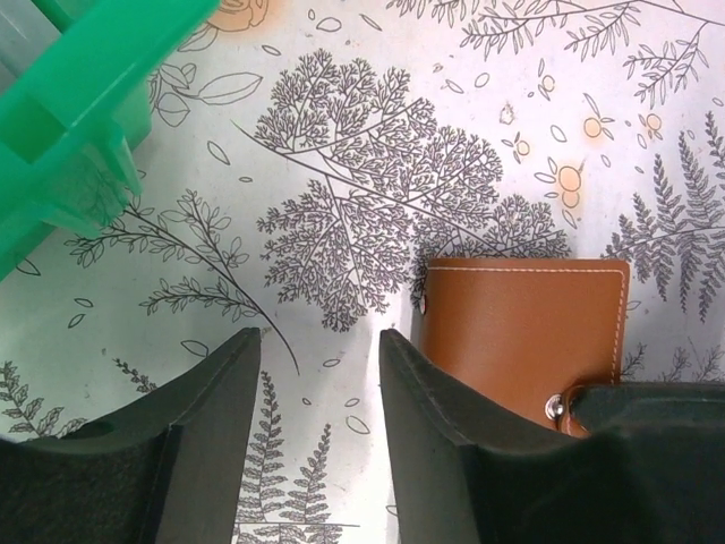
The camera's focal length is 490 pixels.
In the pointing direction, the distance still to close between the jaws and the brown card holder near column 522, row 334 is 1.0 centimeters.
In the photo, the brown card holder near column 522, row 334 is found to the right of the gripper.
